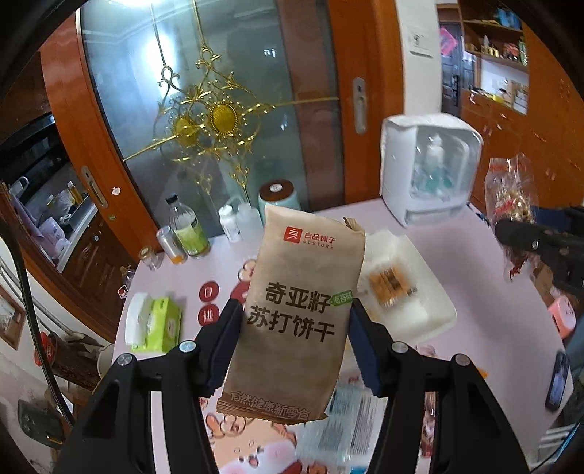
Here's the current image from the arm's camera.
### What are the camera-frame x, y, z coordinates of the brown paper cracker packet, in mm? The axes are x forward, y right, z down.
113, 6, 23

